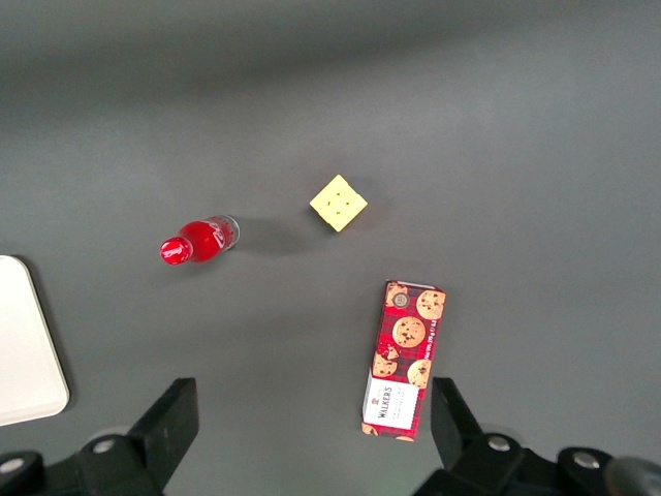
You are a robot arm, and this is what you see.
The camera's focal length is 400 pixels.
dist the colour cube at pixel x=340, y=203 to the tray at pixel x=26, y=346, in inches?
21.6 inches.
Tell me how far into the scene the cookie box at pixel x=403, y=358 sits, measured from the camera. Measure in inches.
23.3 inches.
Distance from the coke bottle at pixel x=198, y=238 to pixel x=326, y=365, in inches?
11.8 inches.
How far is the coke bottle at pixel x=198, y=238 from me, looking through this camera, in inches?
18.3 inches.
